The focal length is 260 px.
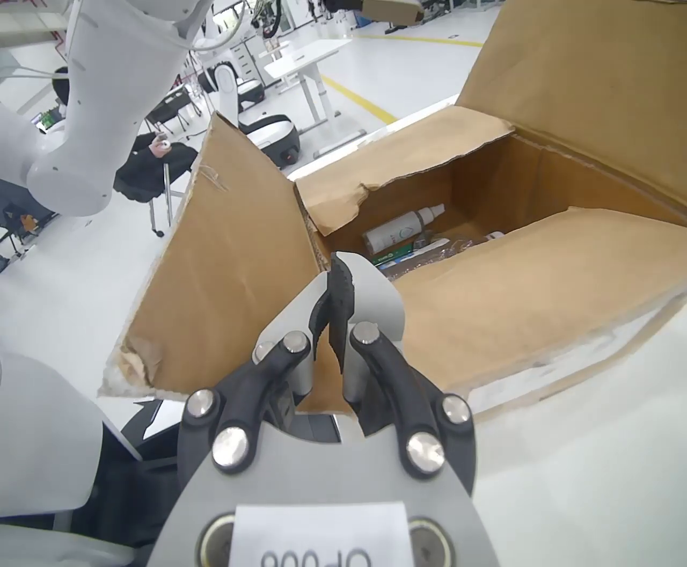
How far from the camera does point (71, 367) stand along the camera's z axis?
1.498 m

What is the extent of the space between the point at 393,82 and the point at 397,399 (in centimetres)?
322.6

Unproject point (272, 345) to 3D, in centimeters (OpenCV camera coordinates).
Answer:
(-2.0, 2.4, 8.4)

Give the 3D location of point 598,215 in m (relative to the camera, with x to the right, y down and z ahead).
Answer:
(0.198, -0.043, 0.177)

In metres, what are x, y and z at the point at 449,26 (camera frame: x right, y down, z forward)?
(1.543, -3.302, 3.177)

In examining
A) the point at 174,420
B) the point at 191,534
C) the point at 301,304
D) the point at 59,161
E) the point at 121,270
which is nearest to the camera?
the point at 191,534

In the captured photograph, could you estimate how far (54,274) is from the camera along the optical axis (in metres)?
2.408

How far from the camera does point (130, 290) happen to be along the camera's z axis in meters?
1.857

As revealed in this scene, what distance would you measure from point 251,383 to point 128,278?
8.151 feet

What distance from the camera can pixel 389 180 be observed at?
0.248 metres

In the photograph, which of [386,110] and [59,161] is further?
[386,110]

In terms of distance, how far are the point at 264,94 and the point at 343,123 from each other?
2.174m

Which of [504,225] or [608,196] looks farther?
[504,225]

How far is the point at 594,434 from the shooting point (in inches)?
7.77

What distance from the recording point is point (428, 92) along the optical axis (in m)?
2.142

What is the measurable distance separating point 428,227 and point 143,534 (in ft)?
2.518

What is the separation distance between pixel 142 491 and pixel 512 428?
71.3cm

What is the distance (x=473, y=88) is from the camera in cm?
28.9

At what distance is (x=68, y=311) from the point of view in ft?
6.243

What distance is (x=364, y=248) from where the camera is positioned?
421mm

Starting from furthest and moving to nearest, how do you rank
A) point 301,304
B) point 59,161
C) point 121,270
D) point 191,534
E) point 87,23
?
1. point 121,270
2. point 59,161
3. point 87,23
4. point 301,304
5. point 191,534

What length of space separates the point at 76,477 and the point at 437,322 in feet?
1.648

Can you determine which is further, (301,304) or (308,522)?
(301,304)
